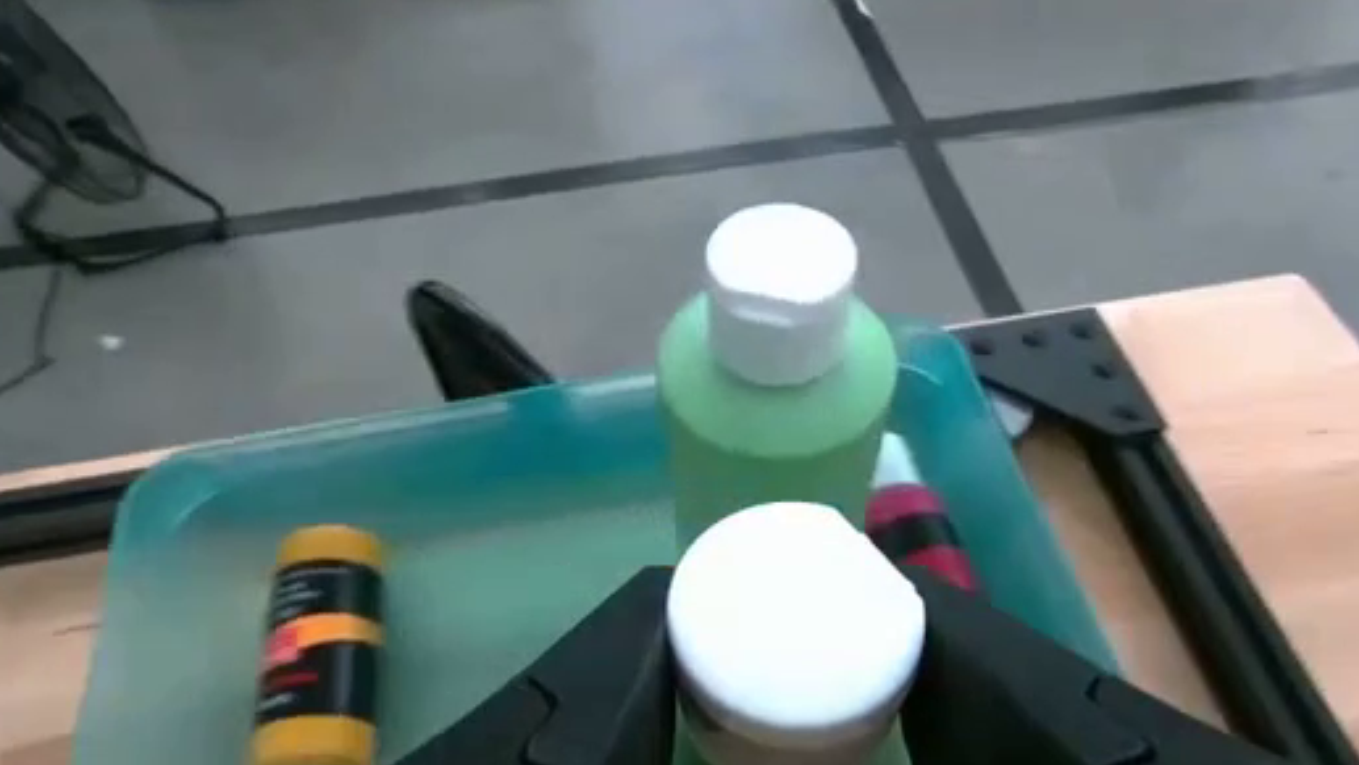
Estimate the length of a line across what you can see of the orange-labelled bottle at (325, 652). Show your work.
True size ≈ 3.5 cm
Edges: (264, 649), (380, 656)
Size in the image = sqrt((380 - 264)^2 + (656 - 649)^2) = 116 px
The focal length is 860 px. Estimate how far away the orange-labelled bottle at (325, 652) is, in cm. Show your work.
Depth = focal length * true size / size in the image = 860 * 3.5 / 116 = 25.9 cm
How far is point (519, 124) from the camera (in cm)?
192.3
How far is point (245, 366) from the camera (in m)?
1.508
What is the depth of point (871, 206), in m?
1.735
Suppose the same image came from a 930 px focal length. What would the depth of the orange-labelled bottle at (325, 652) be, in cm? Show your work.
Depth = focal length * true size / size in the image = 930 * 3.5 / 116 = 28.1 cm
